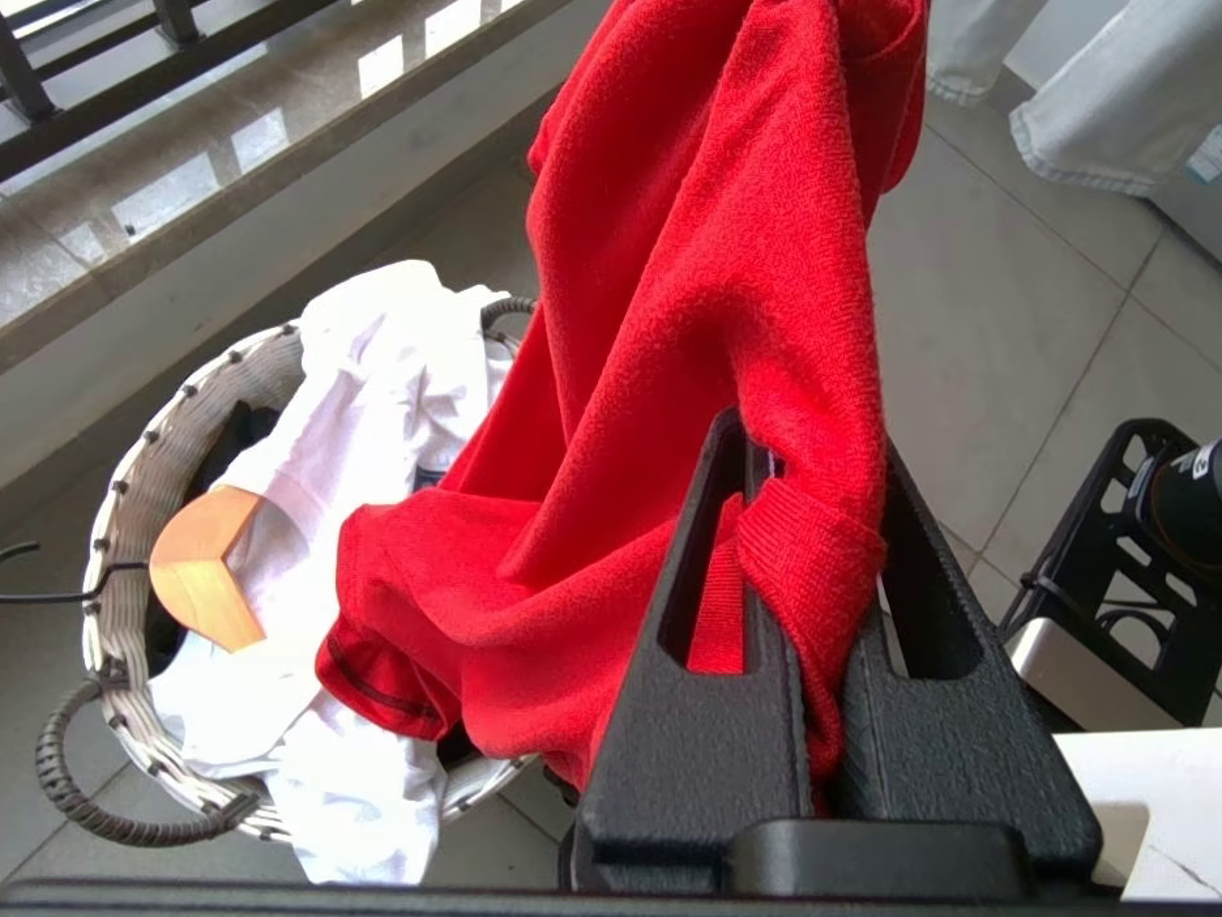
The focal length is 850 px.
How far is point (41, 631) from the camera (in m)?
0.823
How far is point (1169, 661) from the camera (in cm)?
63.7
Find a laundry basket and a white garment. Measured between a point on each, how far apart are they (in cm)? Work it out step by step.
Laundry basket: at (255, 372), depth ≈ 64.7 cm
White garment: at (383, 416), depth ≈ 63.8 cm
Difference in the image plane ≈ 10.8 cm
Depth difference = 64.7 − 63.8 = 0.9 cm
Distance = √(difference in the image plane² + depth difference²) = √(10.8² + 0.9²) = 10.8 cm
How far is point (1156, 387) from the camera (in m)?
1.400
